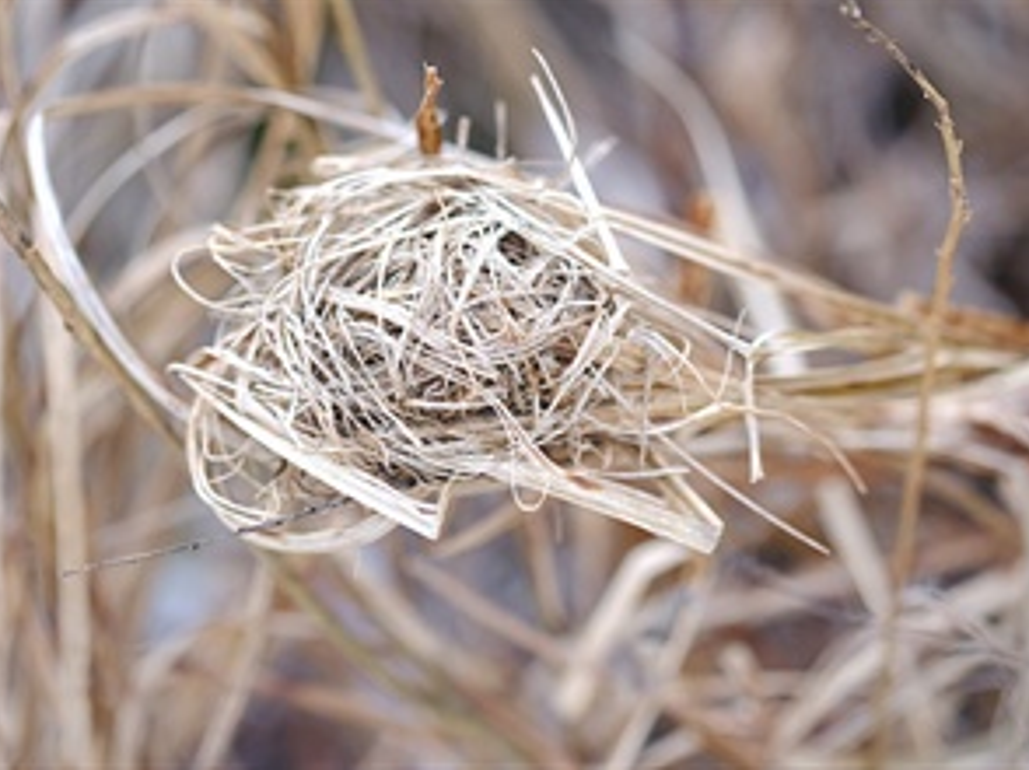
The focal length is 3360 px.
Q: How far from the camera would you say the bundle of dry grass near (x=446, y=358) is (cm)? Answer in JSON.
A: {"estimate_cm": 55.8}
